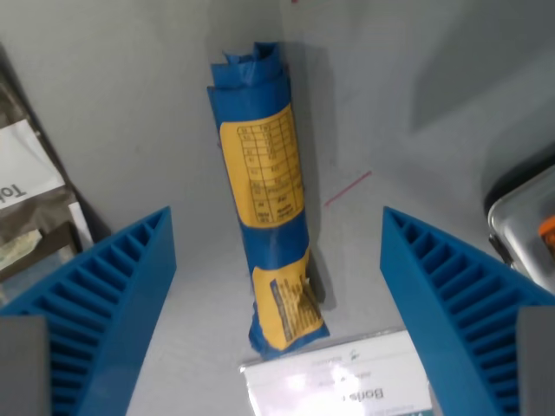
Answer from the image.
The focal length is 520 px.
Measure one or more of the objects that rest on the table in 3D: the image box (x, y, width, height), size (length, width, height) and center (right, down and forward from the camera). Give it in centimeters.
blue rolled snack wrapper: [208, 43, 121, 315], [14.7, 3.7, 3.3], [-0.4, 0.2, 24.9] cm

